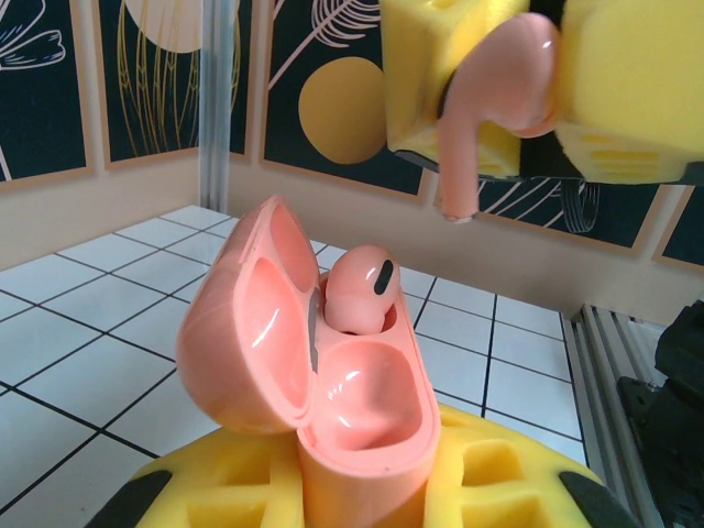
### Suppose the image were accidentally flipped horizontally. Would the loose earbud at pixel <491, 105> then show up to the right or left of the seated earbud at pixel <358, 289>?
Left.

### If a robot asked for the rightmost of the loose earbud at pixel <491, 105> and the seated earbud at pixel <358, 289> picked the loose earbud at pixel <491, 105>, did it make a mistake?
No.

